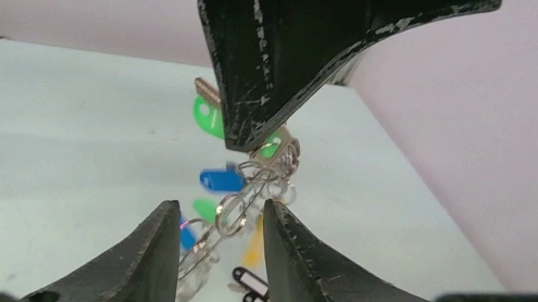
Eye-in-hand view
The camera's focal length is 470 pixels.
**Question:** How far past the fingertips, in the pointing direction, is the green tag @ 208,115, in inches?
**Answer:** The green tag @ 208,115: 2.8 inches.

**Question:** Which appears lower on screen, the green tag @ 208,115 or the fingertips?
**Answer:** In the picture, the fingertips appear lower than the green tag @ 208,115.

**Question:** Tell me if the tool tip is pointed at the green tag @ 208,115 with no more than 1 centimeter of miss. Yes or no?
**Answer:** No

